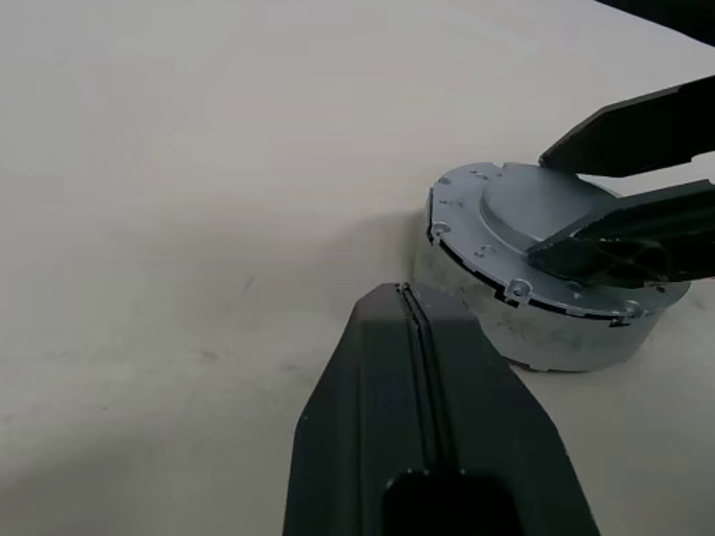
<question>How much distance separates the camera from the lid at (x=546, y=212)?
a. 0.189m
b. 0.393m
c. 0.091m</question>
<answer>a</answer>
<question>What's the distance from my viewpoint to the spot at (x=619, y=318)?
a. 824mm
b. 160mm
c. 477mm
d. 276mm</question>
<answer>b</answer>
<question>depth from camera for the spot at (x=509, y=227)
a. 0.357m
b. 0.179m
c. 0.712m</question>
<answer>b</answer>
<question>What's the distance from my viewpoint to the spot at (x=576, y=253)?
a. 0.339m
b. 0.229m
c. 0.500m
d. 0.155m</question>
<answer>d</answer>
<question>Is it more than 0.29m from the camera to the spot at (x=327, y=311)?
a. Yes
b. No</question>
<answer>b</answer>
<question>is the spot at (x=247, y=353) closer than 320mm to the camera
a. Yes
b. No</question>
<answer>a</answer>
